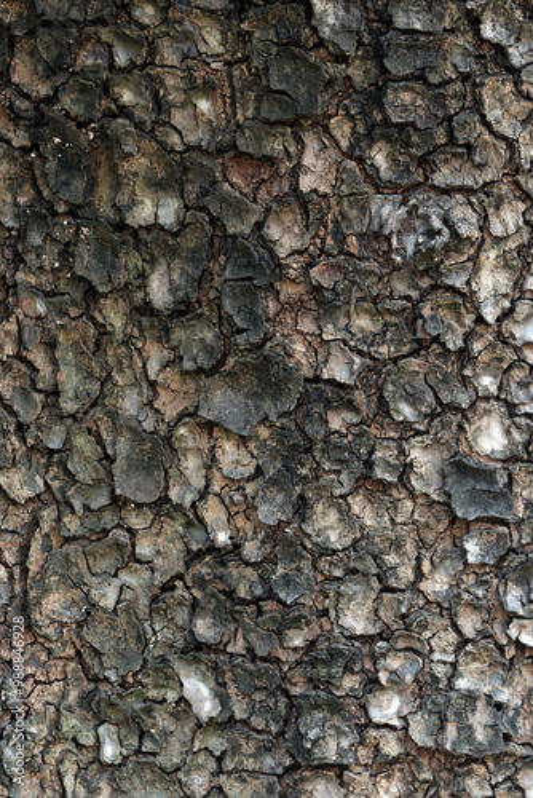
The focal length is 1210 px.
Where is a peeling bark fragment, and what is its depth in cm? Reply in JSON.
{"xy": [251, 391], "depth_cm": 54.4}
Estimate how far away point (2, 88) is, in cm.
54.6
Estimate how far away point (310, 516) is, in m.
0.55
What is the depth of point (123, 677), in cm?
55.6
